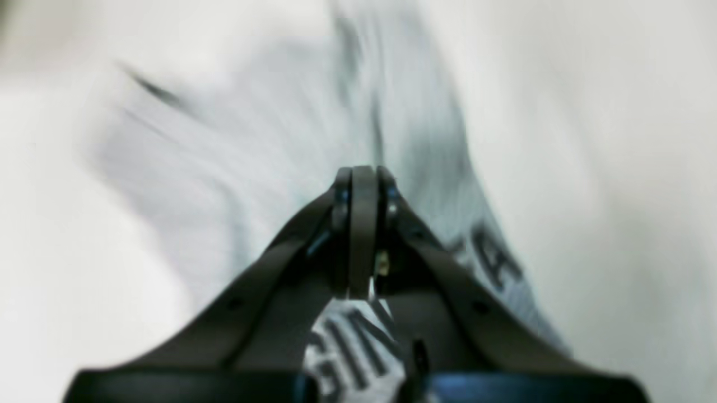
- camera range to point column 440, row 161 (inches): 8.4
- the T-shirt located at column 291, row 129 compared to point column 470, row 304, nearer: point column 470, row 304
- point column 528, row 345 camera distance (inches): 2.1
